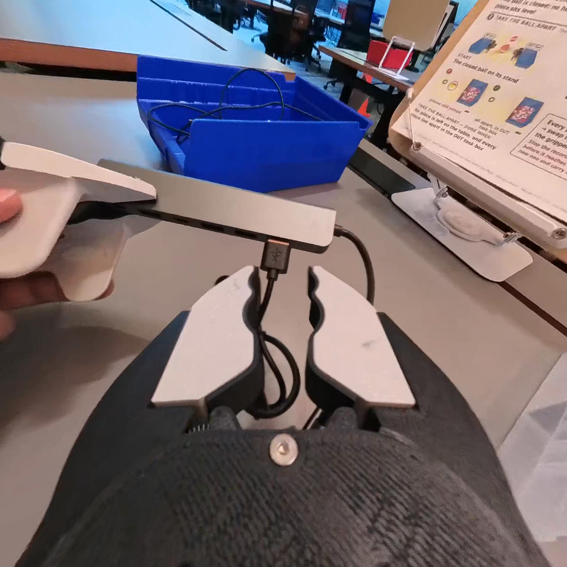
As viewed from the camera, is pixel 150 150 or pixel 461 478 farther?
pixel 150 150

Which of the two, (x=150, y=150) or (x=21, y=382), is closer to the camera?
(x=21, y=382)

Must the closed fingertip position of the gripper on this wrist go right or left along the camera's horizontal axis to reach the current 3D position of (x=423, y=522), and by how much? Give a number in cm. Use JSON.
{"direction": "right", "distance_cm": 2.4}

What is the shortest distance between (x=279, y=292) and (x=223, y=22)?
4.469 m

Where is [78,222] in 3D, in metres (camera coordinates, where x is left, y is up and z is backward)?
(0.120, 0.036, -0.140)

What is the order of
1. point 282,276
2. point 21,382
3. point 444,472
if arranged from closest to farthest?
point 444,472
point 21,382
point 282,276

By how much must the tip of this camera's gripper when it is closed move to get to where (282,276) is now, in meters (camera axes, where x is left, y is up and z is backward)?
(0.001, 0.000, -0.126)

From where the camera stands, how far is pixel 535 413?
21.0 centimetres

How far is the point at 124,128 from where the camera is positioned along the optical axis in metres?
0.400

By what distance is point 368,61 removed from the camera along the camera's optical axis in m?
1.740

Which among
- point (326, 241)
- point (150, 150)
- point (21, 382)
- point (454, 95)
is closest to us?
point (326, 241)

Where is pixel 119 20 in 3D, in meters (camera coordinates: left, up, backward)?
(0.461, 0.740, -0.670)

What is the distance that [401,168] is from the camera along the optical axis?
554mm

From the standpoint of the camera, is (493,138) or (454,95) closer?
(493,138)

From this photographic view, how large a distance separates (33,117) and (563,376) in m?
0.753

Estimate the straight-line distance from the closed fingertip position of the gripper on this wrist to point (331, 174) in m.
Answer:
0.339

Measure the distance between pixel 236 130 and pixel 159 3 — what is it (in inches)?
53.06

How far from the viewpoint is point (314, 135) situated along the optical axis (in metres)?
0.325

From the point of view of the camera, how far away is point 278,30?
2.570 m

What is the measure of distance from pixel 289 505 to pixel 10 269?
129 millimetres

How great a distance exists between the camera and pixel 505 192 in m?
0.282

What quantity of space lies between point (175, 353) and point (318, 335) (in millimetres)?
48

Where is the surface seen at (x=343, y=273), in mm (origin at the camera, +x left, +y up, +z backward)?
(-75, 12, -295)

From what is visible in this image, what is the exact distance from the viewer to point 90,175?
110 millimetres

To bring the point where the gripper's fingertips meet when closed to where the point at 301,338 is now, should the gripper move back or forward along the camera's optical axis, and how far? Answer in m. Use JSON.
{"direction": "forward", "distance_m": 0.083}

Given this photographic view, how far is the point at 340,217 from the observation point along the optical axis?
1.216 ft

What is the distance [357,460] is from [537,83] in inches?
17.01
